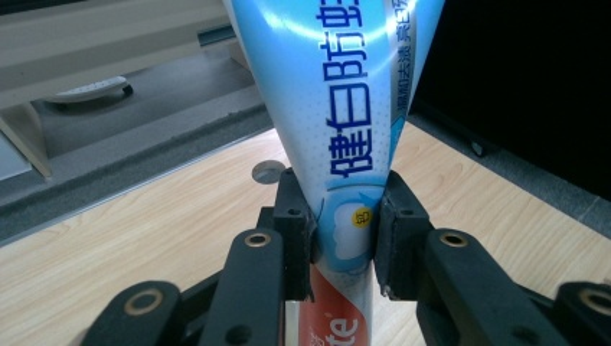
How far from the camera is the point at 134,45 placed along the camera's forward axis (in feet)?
4.180

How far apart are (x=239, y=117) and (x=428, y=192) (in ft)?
4.555

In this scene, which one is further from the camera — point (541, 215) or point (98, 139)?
point (98, 139)

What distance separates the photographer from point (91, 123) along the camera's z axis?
5.262 feet

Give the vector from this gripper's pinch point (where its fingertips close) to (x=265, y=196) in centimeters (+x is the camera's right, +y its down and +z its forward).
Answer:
(-6.3, 2.4, 30.7)

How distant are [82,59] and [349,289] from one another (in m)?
1.473

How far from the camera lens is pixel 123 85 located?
173.3cm

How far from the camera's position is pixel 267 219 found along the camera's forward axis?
0.084m

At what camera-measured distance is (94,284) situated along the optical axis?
1.095 ft

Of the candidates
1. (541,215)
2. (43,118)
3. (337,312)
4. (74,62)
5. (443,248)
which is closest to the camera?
(443,248)

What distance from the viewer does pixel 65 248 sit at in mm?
366

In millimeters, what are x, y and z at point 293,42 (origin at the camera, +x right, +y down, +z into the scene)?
(-3, -30, 72)

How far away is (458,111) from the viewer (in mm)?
1334

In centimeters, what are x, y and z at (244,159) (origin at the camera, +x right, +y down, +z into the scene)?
(-9.3, -2.1, 47.6)

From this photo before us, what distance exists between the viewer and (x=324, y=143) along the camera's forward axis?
3.12 inches

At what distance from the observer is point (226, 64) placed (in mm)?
2069

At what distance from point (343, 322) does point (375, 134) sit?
0.060 metres

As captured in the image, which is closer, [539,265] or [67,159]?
[539,265]

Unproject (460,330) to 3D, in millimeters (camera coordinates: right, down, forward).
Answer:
(27, 28, 54)

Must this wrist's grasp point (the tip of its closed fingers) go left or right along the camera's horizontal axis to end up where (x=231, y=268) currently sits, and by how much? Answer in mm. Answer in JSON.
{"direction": "left", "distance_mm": 24}

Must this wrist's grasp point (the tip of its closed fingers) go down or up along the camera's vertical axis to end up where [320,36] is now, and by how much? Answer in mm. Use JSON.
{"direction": "up", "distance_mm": 39}

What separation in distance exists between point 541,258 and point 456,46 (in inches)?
42.19

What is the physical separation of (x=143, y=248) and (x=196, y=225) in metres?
0.064

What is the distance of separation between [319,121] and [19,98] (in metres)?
1.504

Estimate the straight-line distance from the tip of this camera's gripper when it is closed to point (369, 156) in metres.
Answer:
0.035

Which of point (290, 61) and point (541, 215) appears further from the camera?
point (541, 215)

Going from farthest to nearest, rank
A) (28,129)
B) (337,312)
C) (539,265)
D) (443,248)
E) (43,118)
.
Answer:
(43,118)
(28,129)
(539,265)
(337,312)
(443,248)
